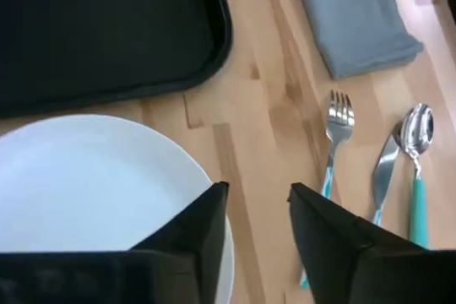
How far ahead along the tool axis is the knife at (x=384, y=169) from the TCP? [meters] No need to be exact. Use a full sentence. In the gripper's forward direction, the gap from the tips to the knife at (x=384, y=169) measures 0.18 m.
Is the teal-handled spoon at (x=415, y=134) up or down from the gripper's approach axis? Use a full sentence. To aim directly at the teal-handled spoon at (x=415, y=134), the end effector must shift, in its own frame, down.
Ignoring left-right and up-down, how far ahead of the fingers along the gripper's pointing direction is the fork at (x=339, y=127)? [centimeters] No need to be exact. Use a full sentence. The fork at (x=339, y=127) lies ahead of the gripper tips, along the gripper axis, by 20 cm.
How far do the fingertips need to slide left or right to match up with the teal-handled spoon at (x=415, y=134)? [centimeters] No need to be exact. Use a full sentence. The left/right displacement of the teal-handled spoon at (x=415, y=134) relative to the tool tip is 19 cm to the right.
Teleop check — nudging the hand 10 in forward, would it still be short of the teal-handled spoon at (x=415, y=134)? no
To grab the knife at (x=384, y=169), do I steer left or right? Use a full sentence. To line up with the knife at (x=384, y=169), the gripper must shift right.
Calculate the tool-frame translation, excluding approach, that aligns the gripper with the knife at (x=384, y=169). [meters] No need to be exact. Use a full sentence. In the end effector's frame, pointing the fingers straight at the knife at (x=384, y=169) calls for a shift of 0.15 m to the right and 0.07 m down.
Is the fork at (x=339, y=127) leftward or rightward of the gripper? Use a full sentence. Compared with the jaws, the fork at (x=339, y=127) is off to the right.
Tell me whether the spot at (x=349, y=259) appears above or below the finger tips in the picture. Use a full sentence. In the picture, the spot at (x=349, y=259) is below the finger tips.
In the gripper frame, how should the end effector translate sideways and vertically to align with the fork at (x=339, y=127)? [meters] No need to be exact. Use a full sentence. The sideways and vertical offset from the gripper's axis to the fork at (x=339, y=127) is 0.10 m to the right and 0.03 m down.
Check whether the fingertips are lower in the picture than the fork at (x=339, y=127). Yes.
